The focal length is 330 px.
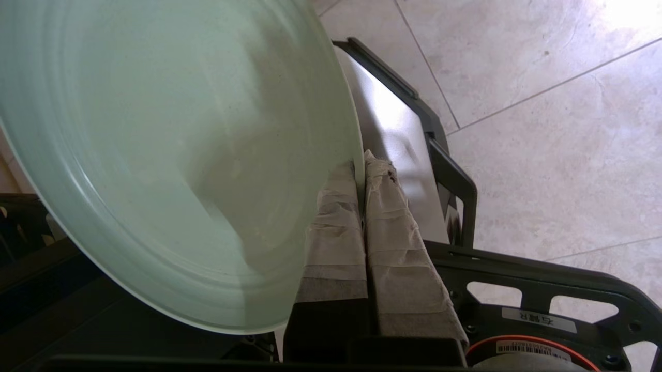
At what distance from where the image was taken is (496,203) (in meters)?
0.68

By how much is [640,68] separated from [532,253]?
376 mm

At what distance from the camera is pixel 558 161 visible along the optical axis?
605 mm

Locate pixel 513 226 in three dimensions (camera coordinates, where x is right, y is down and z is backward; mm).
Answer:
(374, 80, -689)

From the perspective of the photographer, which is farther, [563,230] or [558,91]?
[563,230]

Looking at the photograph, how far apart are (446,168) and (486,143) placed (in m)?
0.23

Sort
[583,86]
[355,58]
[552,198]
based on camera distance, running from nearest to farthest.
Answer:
1. [355,58]
2. [583,86]
3. [552,198]

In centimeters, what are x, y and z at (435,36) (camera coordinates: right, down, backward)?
(18.6, -27.3, -60.0)

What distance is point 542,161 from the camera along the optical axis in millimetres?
617

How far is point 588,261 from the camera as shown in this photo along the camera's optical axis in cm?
66.0

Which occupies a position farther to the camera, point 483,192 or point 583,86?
point 483,192

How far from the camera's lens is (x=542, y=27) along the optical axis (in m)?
0.53

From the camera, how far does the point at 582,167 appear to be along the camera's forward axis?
0.59 metres

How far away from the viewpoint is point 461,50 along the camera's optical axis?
0.59 m

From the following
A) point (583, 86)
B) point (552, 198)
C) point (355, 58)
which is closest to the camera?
point (355, 58)

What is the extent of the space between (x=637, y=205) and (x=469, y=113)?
0.33 metres

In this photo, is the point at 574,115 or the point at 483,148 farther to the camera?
the point at 483,148

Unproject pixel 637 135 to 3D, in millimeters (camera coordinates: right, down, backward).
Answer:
(501, -87, -544)

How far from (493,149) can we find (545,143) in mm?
87

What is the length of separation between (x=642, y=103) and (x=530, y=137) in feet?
0.52

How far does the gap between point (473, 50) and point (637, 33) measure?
226 mm

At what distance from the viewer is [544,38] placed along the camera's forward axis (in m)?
0.54

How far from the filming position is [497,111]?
0.61m
